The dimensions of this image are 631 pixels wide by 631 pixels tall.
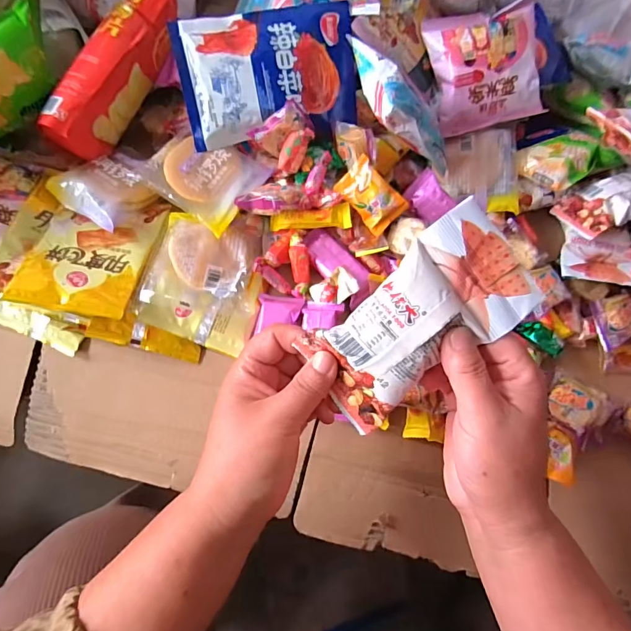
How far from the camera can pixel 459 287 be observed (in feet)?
0.831

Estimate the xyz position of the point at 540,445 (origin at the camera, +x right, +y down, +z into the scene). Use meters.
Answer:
(0.130, 0.076, 0.244)

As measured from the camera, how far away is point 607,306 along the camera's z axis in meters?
0.434

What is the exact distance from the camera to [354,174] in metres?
0.428

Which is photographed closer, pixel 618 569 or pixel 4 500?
pixel 618 569

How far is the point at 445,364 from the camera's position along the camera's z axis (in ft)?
0.835

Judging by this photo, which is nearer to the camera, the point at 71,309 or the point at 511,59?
the point at 71,309

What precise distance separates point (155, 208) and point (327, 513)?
1.172 ft

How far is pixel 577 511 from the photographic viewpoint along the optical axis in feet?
1.296

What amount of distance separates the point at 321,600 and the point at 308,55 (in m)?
0.717

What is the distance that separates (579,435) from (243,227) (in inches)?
14.86

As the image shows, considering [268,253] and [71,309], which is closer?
[71,309]

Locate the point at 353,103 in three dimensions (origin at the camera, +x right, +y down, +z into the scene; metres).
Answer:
(0.040, -0.228, 0.465)

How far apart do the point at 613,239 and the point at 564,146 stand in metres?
0.115

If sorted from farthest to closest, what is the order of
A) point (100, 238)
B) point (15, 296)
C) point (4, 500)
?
point (4, 500)
point (100, 238)
point (15, 296)

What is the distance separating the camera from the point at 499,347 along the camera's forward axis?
0.257m

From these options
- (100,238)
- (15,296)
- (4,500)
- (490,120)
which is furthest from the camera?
(4,500)

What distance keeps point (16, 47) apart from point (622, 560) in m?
0.724

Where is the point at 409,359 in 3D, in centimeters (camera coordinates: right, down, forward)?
(5.6, 2.6, 24.9)

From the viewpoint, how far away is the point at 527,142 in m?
0.513

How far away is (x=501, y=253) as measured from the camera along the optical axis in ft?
0.818

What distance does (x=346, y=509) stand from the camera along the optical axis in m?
0.391

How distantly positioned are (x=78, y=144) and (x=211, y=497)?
1.192ft
